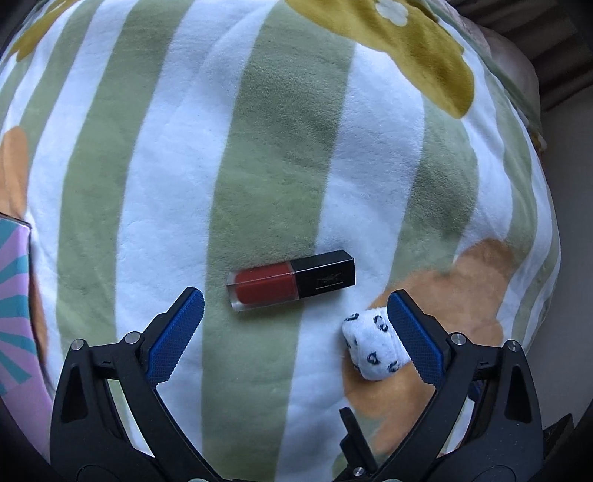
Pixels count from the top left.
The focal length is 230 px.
> So how far away from us is the spot at pixel x=481, y=223 in this picture? Roughly is fine. Write numbers in words.
sixteen centimetres
> Report the point-to-point distance between the spot at pixel x=341, y=267 and the spot at pixel x=169, y=296. Roughly is fine. Write numbers in words.
twelve centimetres
> Tell me the distance from the viewpoint to the spot at pixel x=341, y=267. Roughly is fine. Write numbers in words.
fourteen centimetres
> Could you work out the distance between the spot at pixel x=481, y=223 and the spot at pixel x=348, y=403? Roughly is fine. Write numbers in words.
twenty-one centimetres
> What's the straight distance from the spot at pixel x=379, y=40 over to the spot at pixel x=341, y=400? Roughly is fine. Write numbers in words.
thirty-four centimetres
